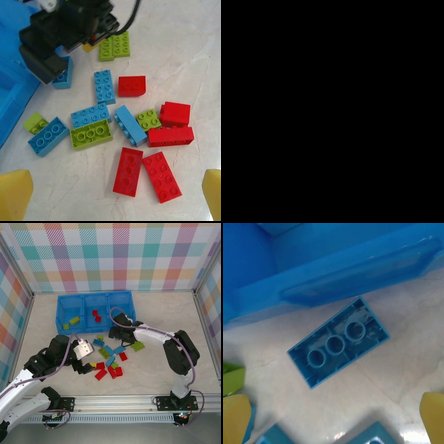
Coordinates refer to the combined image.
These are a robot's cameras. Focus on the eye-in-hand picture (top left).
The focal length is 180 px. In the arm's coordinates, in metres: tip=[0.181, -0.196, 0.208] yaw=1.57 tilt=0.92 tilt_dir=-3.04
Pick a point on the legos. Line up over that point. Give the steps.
Legos: at (130, 125)
Spot straight below the gripper: (133, 192)
Gap right in the image ≈ 0.000 m
Gap up in the image ≈ 0.093 m
Image right, in the arm's axes = (cos(yaw), sin(yaw)) = (cos(1.57), sin(1.57)) = (0.001, 1.000)
Image up, in the arm's axes = (-sin(yaw), cos(yaw)) = (-1.000, 0.001)
Move = gap right × image right + gap up × image up = 0.000 × (0.001, 1.000) + 0.093 × (-1.000, 0.001) = (-0.093, 0.000) m
Goal = tip + move = (0.181, -0.196) + (-0.093, 0.000) = (0.088, -0.196) m
Distance to move = √((-0.093)² + 0.000²) = 0.093 m
Lined up before moving (within 0.02 m)? 0.093 ≥ 0.02, so no
